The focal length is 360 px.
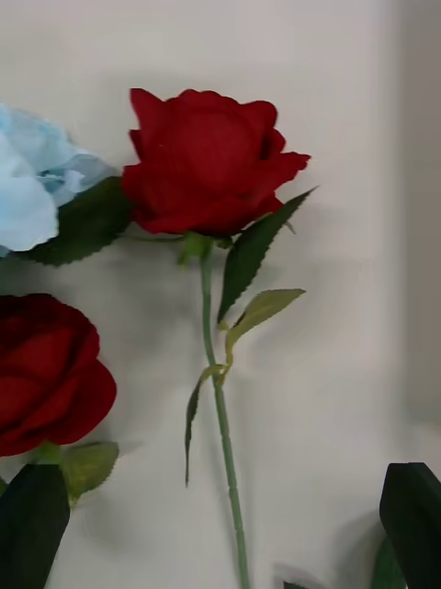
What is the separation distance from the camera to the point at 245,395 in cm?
22.6

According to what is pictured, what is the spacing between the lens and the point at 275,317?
0.22m

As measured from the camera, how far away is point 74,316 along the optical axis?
0.657 ft

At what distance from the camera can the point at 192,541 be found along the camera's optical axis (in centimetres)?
23.8

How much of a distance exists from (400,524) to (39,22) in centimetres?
28.5

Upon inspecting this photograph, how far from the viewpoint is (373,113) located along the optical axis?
0.672ft

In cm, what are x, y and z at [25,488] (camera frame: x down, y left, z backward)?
(4.7, 4.6, -8.6)

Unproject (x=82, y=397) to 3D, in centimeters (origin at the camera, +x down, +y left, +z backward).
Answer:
(5.6, 7.4, -19.8)

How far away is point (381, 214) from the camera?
21.0 centimetres

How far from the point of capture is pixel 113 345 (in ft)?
0.74

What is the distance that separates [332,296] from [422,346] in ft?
0.21

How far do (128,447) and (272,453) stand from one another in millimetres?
93

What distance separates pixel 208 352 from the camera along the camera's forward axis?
0.22m

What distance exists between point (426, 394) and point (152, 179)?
0.666ft

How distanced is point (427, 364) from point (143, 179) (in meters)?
0.20

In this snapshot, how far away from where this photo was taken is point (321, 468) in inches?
9.01

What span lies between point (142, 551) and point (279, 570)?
0.09 metres

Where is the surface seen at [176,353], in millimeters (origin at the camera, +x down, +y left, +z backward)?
(36, 24, -224)
